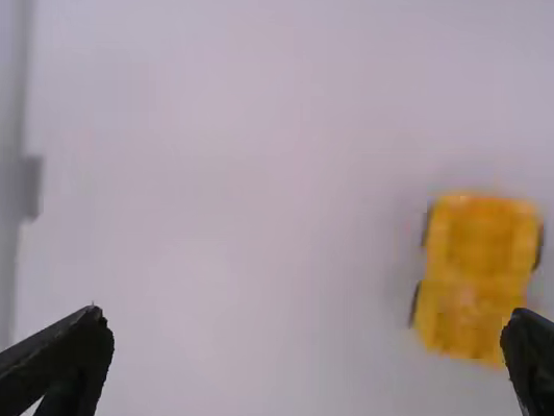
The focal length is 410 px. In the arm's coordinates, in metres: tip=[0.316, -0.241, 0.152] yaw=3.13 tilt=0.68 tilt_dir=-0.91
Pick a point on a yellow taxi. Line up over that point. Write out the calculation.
Yellow taxi: at (477, 273)
Spot straight below the gripper: (426, 258)
Offset right in the picture ≈ 0.027 m
Offset up in the picture ≈ -0.008 m
Picture right, in the arm's axes = (cos(yaw), sin(yaw)) = (cos(3.13), sin(3.13)) = (-1.000, 0.012)
Picture up, in the arm's axes = (-sin(yaw), cos(yaw)) = (-0.012, -1.000)
Move = offset right × picture right + offset up × picture up = 0.027 × (-1.000, 0.012) + (-0.008) × (-0.012, -1.000) = (-0.027, 0.008) m
New position = tip + move = (0.316, -0.241) + (-0.027, 0.008) = (0.289, -0.233) m
Distance to move = √((-0.027)² + 0.008²) = 0.028 m
Lined up to begin with (within 0.02 m)? 0.028 ≥ 0.02, so no
